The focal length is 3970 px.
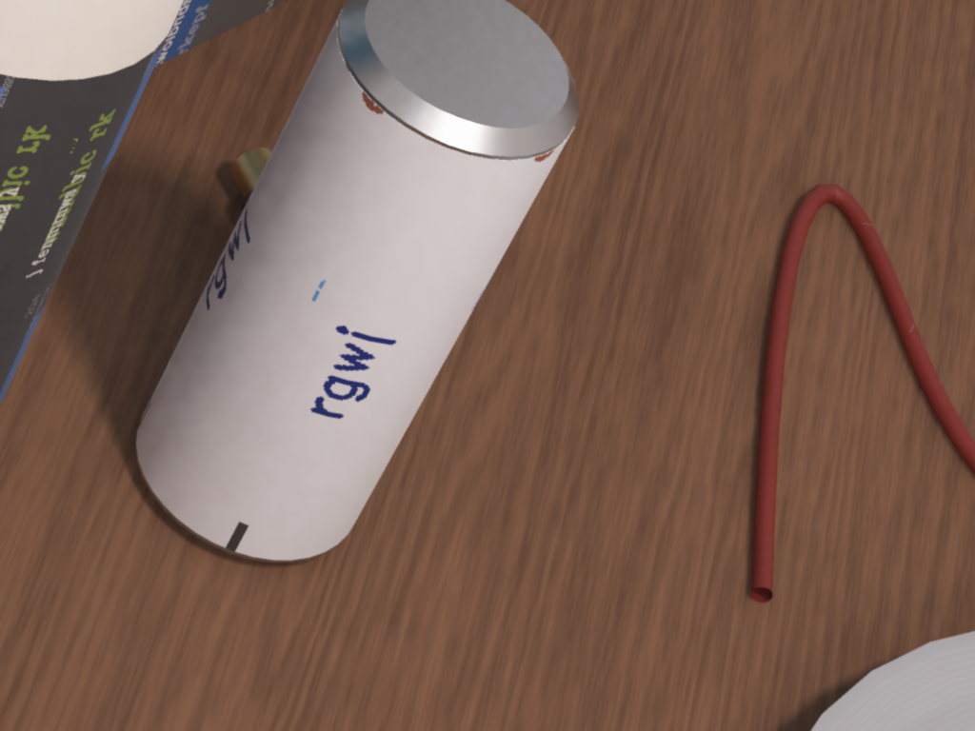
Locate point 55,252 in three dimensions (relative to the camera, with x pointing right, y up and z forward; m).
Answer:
(-0.084, 0.022, 0.771)

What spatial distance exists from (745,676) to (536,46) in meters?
0.17

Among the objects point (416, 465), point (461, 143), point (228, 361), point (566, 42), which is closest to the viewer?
point (461, 143)

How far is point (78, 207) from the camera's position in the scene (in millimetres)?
764

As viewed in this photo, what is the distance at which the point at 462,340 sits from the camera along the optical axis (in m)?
0.96

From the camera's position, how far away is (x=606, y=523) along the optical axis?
0.93m

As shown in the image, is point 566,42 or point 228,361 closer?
point 228,361

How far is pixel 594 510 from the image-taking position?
93.3 centimetres

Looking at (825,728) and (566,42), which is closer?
(825,728)

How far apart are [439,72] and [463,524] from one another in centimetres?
14.8

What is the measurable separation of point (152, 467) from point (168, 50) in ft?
0.49

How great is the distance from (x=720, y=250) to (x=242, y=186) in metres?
0.14

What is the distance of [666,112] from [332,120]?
26.6 centimetres

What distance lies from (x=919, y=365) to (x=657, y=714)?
0.16 metres

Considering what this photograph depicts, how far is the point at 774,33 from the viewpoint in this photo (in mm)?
1102

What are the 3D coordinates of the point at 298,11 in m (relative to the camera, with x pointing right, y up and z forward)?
(-0.049, 0.091, 1.022)

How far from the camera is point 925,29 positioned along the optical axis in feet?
3.72

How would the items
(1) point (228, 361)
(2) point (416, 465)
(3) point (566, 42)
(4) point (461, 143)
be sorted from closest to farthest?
1. (4) point (461, 143)
2. (1) point (228, 361)
3. (2) point (416, 465)
4. (3) point (566, 42)

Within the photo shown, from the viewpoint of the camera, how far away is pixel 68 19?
0.71m

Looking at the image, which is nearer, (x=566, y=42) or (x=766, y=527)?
(x=766, y=527)

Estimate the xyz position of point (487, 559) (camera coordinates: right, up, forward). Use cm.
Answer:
(0.0, -4.4, 90.6)

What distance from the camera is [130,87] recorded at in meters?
0.74

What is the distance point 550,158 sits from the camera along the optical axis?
2.646 ft
